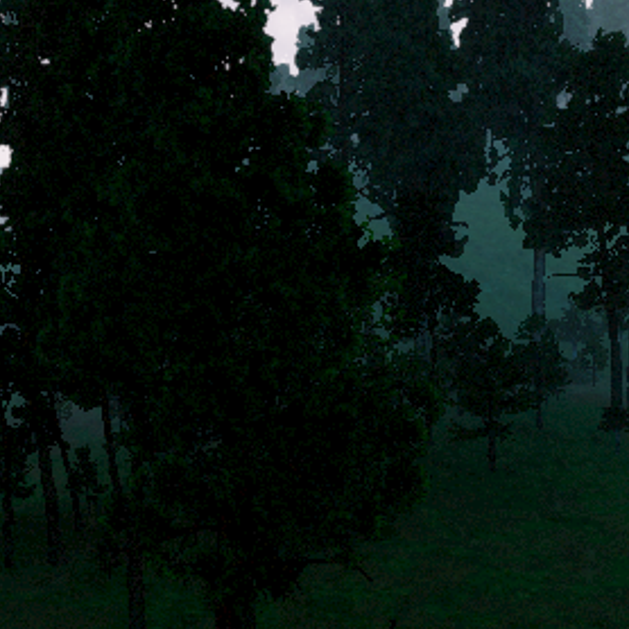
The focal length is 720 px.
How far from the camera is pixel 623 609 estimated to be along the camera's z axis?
46.4 m

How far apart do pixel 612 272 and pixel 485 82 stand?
2638cm

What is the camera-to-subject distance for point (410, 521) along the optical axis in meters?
60.5

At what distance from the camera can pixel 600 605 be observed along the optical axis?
154 ft

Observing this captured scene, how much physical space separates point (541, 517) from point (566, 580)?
1121cm

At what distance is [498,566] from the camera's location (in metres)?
52.0

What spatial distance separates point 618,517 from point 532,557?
10.3m

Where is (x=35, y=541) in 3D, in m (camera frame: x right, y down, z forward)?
(-22.85, 18.61, 54.75)

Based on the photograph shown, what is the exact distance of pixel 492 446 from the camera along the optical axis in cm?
6919

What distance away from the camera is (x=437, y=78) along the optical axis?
82060mm

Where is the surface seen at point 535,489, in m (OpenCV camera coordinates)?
(17.98, 15.28, 66.61)

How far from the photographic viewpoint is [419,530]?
59.0m

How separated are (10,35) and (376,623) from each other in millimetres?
47206

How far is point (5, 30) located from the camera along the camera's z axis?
53005mm

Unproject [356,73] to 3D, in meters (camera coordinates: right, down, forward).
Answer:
(3.53, -26.08, 83.70)

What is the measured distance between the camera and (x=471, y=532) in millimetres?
58849
